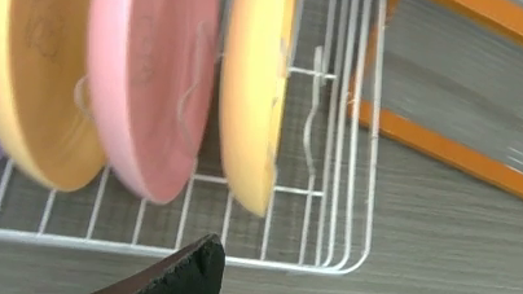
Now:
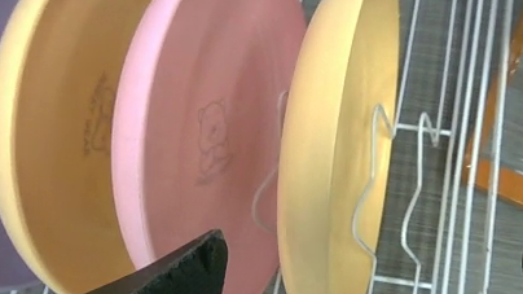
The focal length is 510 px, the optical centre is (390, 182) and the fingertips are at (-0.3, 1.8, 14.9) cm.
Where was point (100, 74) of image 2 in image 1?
out of view
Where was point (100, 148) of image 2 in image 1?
[38, 44]
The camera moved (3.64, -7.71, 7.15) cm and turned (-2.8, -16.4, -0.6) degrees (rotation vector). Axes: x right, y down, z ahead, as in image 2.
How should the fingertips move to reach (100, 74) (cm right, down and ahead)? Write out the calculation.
Same point in image 1: out of view, so can't triangulate
Estimated depth ≈ 25.5 cm
Right of the camera ≈ -14.7 cm
Down from the camera ≈ -5.5 cm
Offset = (right, down, depth) - fingertips = (-14.7, -5.5, 25.5) - (-0.3, 1.8, 14.9) = (-14.4, -7.3, 10.6) cm
Between the fingers? no
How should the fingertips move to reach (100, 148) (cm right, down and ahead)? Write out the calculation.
Same point in image 1: (38, 44)
Lens distortion: small
Without the rotation = (38, 44) rotated by (2.8, 16.4, 0.6) degrees = (220, 35)
Shift in x = 220 - 100 = 120 px
Pixels from centre = 220 - 390 = -170 px
Depth = (focal length × move right - pixels from centre × move ahead) / shift = (510 × 3.64 - (-170) × 7.15) / 120 = (1856.4 - (-1215.5)) / 120 = 3071.9 / 120 = 25.6 cm
Right of the camera ≈ -14.7 cm
Down from the camera ≈ -1.8 cm
Offset = (right, down, depth) - fingertips = (-14.7, -1.8, 25.6) - (-0.3, 1.8, 14.9) = (-14.4, -3.6, 10.7) cm
Between the fingers? no
